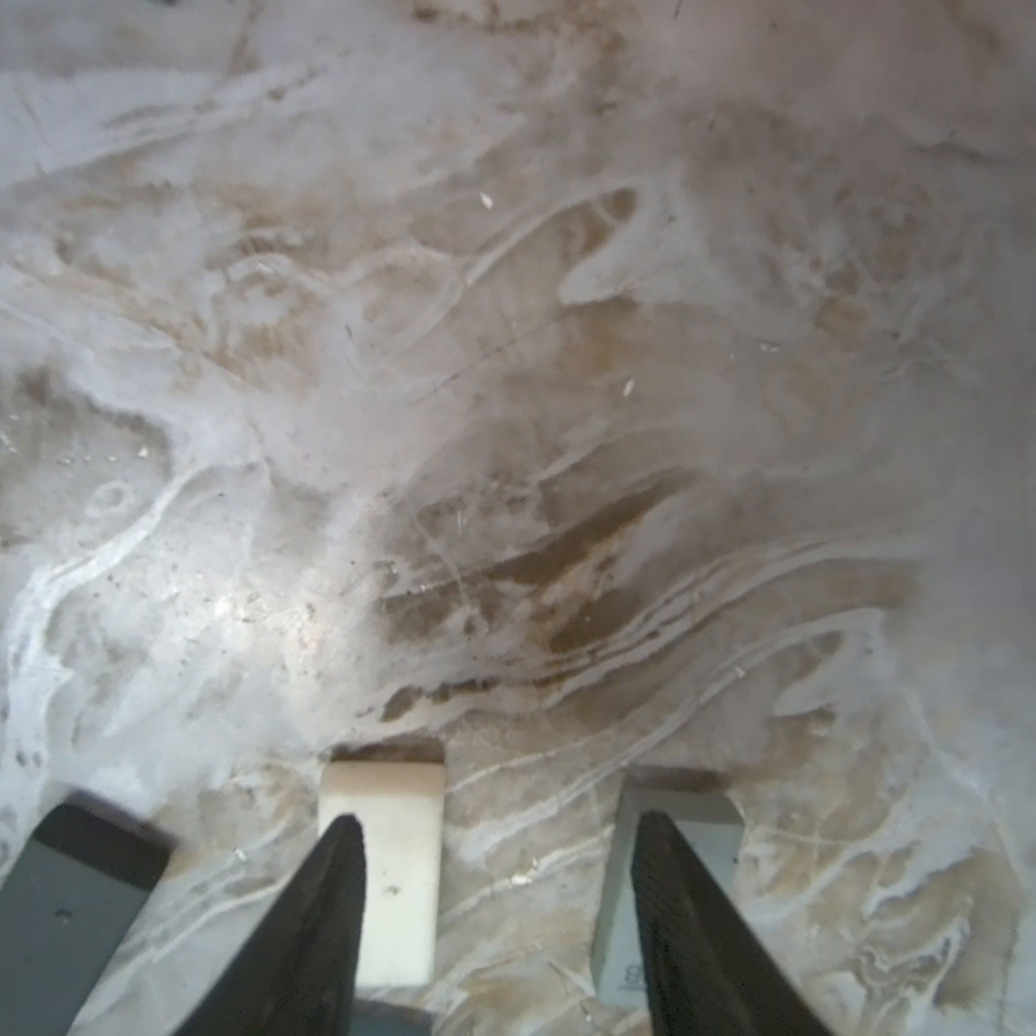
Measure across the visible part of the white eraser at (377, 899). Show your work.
True size ≈ 4.9 cm
Edges: (375, 990), (382, 760)
Apparent size = √((382 - 375)² + (990 - 760)²) = 230 px
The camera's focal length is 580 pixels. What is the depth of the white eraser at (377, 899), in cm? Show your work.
Depth = focal length × true size / apparent size = 580 × 4.9 / 230 = 12.4 cm
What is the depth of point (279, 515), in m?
0.110
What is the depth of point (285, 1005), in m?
0.063
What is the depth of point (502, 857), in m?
0.130
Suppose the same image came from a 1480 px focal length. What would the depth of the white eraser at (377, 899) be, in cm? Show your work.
Depth = focal length × true size / apparent size = 1480 × 4.9 / 230 = 31.5 cm
